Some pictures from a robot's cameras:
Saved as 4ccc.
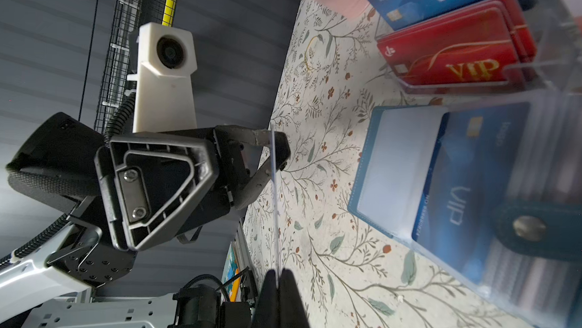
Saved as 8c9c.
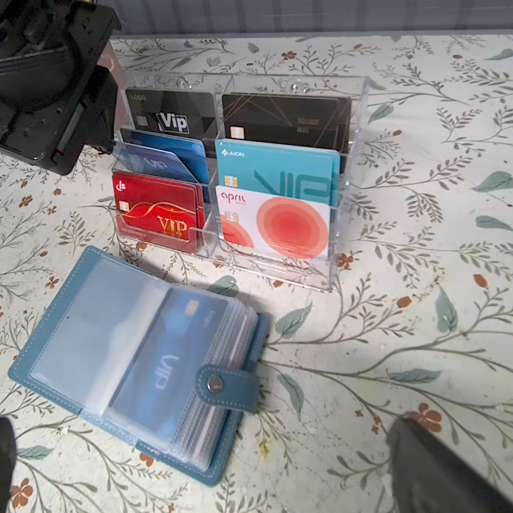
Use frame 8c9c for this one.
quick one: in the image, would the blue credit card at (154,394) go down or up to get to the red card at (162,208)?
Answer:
Up
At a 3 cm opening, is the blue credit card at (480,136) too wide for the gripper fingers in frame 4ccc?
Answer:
Yes
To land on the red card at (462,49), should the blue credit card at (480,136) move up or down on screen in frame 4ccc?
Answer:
Up
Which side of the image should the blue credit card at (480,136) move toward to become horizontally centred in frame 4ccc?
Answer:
Left
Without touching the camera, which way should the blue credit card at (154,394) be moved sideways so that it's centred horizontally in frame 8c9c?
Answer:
Right
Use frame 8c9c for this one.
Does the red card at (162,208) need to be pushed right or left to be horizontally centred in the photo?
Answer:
Right
